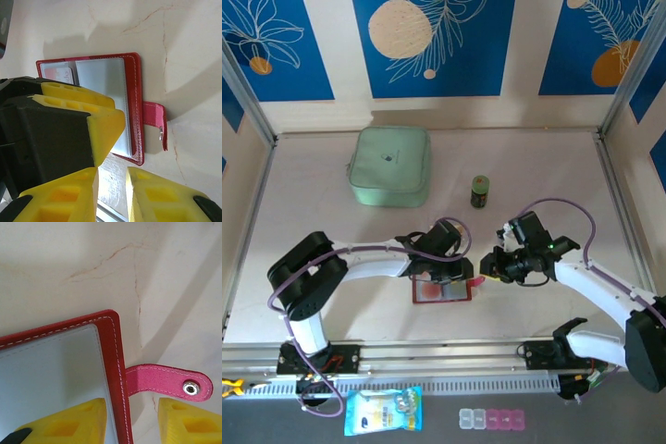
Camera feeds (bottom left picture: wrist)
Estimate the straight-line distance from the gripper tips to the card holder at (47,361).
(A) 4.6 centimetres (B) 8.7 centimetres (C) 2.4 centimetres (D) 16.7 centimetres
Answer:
(A)
